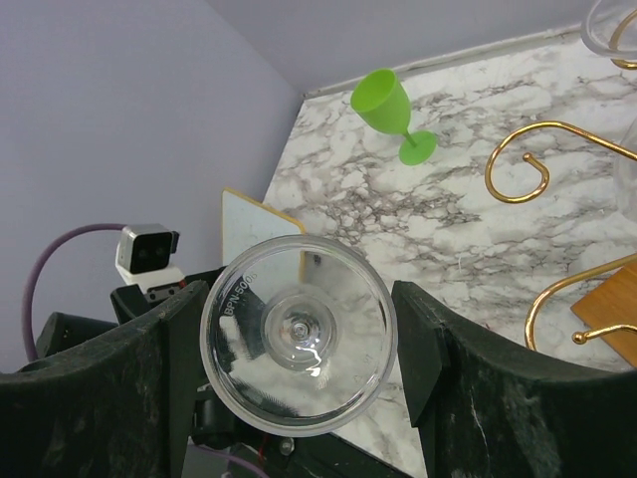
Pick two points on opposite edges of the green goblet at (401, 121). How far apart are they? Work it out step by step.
Physical span: about 18.3 cm
Edge pixels: (363, 79), (431, 154)
Span in pixels = sqrt((431 - 363)^2 + (154 - 79)^2) = 101 px
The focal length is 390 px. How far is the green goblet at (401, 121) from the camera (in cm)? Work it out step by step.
Depth = focal length * physical span / span in pixels = 390 * 18.3 / 101 = 70.7 cm
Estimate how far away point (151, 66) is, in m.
0.799
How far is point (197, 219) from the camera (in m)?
0.898
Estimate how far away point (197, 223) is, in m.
0.899
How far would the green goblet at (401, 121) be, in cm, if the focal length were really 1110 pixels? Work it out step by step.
Depth = focal length * physical span / span in pixels = 1110 * 18.3 / 101 = 201.1 cm
